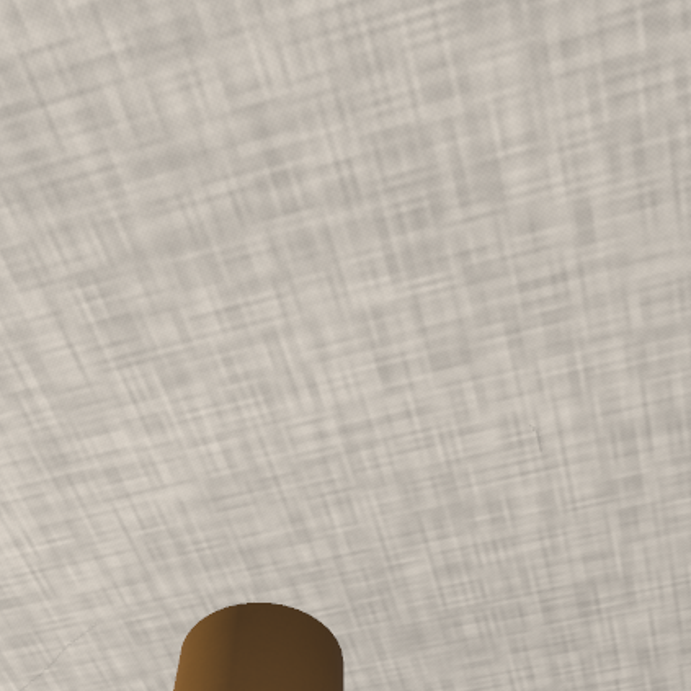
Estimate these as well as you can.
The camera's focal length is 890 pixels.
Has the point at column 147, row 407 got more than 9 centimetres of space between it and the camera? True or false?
True
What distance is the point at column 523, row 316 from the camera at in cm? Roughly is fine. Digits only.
15
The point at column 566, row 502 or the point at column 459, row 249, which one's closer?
point at column 459, row 249
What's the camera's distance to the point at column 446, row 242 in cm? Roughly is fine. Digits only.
14
